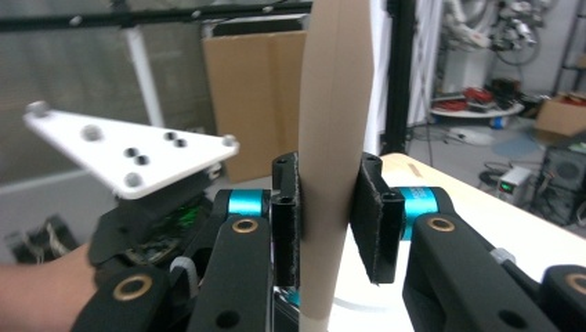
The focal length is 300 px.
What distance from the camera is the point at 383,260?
0.081 meters

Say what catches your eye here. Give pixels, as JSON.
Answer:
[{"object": "handle", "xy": [337, 104]}]

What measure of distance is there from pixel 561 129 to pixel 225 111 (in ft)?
7.455

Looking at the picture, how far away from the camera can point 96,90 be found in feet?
6.322

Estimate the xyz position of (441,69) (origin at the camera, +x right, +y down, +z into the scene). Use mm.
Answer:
(1361, -875, 2734)

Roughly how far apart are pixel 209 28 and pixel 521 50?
9.048 feet

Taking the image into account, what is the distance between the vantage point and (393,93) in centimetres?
130.7

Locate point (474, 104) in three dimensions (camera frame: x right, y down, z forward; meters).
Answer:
(1.577, -0.529, 2.588)

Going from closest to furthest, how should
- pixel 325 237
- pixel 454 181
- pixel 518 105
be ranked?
pixel 325 237
pixel 454 181
pixel 518 105

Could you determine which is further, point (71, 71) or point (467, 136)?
point (467, 136)

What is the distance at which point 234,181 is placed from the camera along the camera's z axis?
6.177 ft

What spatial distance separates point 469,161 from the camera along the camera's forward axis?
206.0 cm

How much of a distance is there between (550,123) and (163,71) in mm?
2711

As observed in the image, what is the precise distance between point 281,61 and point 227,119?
0.449m

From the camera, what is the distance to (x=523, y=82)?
2801 mm

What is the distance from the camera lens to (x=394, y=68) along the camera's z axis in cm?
124.7

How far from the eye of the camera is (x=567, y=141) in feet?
4.497

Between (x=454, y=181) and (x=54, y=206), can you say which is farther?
(x=54, y=206)
